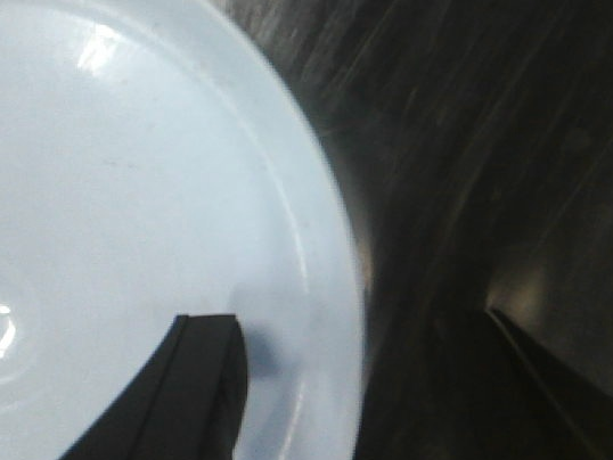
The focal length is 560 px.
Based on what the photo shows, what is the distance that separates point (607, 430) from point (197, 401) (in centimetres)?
5.7

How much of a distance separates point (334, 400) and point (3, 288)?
8.1cm

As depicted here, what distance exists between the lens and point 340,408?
4.95 inches

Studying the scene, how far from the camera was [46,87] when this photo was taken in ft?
0.435

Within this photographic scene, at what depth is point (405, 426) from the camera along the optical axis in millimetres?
132

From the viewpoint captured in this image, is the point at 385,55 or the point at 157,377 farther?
the point at 385,55

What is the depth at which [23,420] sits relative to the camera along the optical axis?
5.38 inches

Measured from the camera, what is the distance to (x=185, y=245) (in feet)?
0.430

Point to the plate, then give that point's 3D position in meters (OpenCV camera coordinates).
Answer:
[136,173], at (-0.039, -0.013, 0.132)

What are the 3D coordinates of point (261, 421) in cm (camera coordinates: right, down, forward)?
(-1.0, 4.3, 13.0)

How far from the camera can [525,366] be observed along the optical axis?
9.3 cm

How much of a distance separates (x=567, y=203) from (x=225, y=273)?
0.254 feet

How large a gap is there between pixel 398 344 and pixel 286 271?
0.030 m

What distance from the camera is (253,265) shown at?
0.423ft

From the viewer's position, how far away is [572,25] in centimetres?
12.2

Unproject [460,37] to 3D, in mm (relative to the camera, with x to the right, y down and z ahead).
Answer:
(35, -44, 126)

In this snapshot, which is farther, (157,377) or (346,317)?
(346,317)
